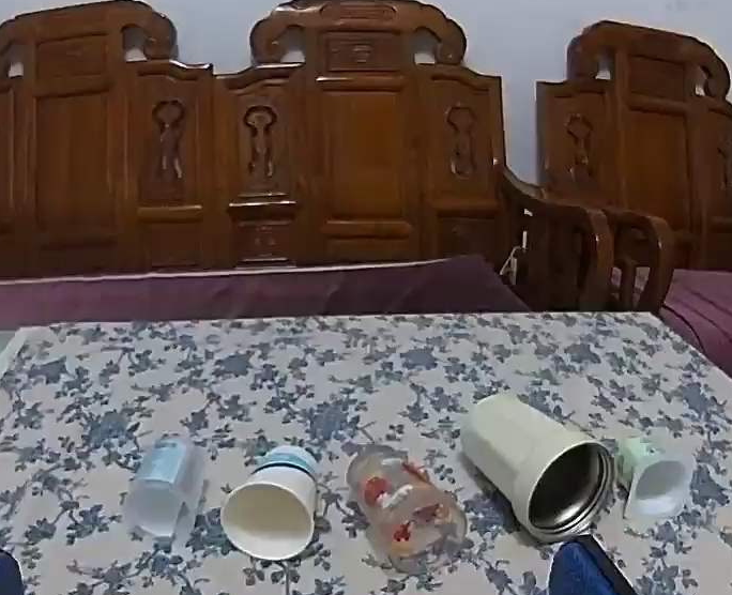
What's the camera's distance to the surface at (220, 14)?
Answer:
1.51 meters
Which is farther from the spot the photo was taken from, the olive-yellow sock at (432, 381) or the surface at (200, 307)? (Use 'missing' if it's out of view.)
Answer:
missing
